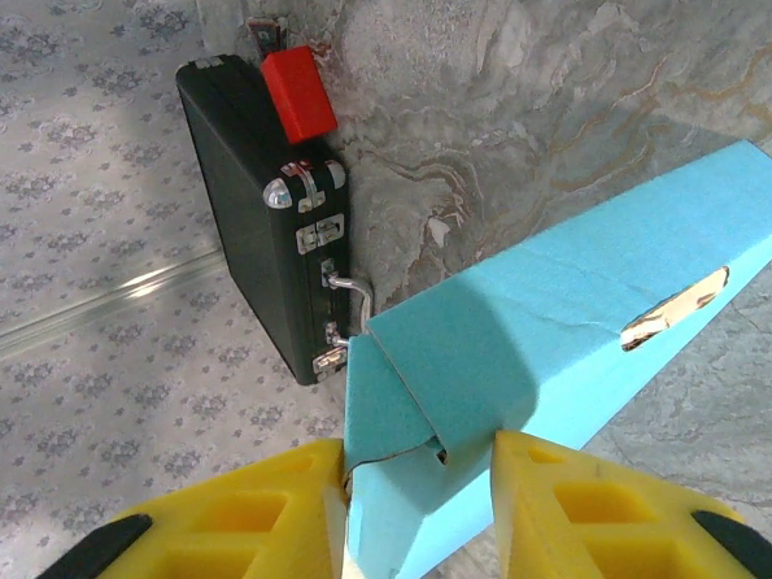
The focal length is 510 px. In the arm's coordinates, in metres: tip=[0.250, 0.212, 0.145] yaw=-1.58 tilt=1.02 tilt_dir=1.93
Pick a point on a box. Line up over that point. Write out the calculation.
Box: at (584, 294)
Spot straight below the gripper: (437, 449)
Offset right in the picture ≈ -0.009 m, after correcting for the viewing angle (in raw pixels, the point is right of the landing spot)
Offset up in the picture ≈ 0.007 m
Picture right, in the arm's axes = (cos(yaw), sin(yaw)) = (cos(-1.58), sin(-1.58)) = (-0.009, -1.000)
Picture up, in the arm's axes = (-sin(yaw), cos(yaw)) = (1.000, -0.009)
Move = offset right · picture right + offset up · picture up = -0.009 · (-0.009, -1.000) + 0.007 · (1.000, -0.009) = (0.007, 0.009) m
Target = tip + move = (0.250, 0.212) + (0.007, 0.009) = (0.257, 0.221) m
Distance to move = √(0.007² + 0.009²) = 0.011 m
Already lined up (within 0.02 m)? 0.011 < 0.02, so yes
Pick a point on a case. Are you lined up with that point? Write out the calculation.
Case: at (253, 203)
Spot straight below the gripper: (437, 449)
Offset right in the picture ≈ -0.299 m
Offset up in the picture ≈ -0.137 m, after correcting for the viewing angle (in raw pixels, the point is above the landing spot)
Picture right, in the arm's axes = (cos(yaw), sin(yaw)) = (cos(-1.58), sin(-1.58)) = (-0.009, -1.000)
Picture up, in the arm's axes = (-sin(yaw), cos(yaw)) = (1.000, -0.009)
Move = offset right · picture right + offset up · picture up = -0.299 · (-0.009, -1.000) + (-0.137) · (1.000, -0.009) = (-0.134, 0.300) m
Target = tip + move = (0.250, 0.212) + (-0.134, 0.300) = (0.116, 0.512) m
Distance to move = √((-0.134)² + 0.300²) = 0.329 m
Lined up (within 0.02 m)? 0.329 ≥ 0.02, so no
